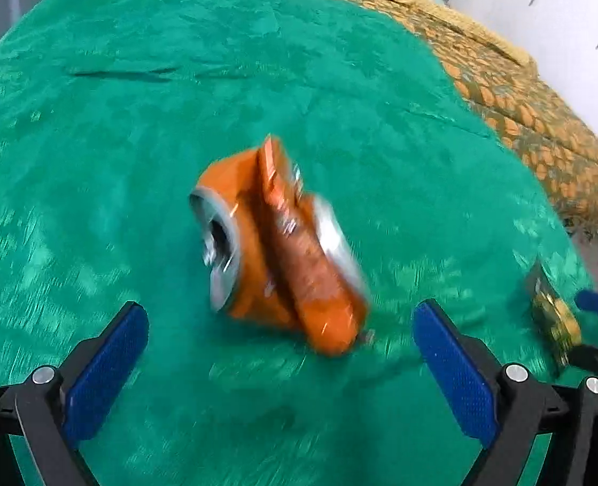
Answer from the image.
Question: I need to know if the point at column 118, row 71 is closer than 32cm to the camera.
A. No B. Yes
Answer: B. Yes

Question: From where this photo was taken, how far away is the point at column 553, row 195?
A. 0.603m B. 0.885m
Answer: A. 0.603m

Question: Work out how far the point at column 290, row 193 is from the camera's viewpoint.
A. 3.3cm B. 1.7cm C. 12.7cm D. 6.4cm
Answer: C. 12.7cm

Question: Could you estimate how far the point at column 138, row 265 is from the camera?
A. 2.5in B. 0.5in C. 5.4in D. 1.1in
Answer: C. 5.4in

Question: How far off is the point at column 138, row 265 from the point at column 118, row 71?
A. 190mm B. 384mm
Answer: A. 190mm

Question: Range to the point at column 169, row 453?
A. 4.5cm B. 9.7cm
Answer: B. 9.7cm

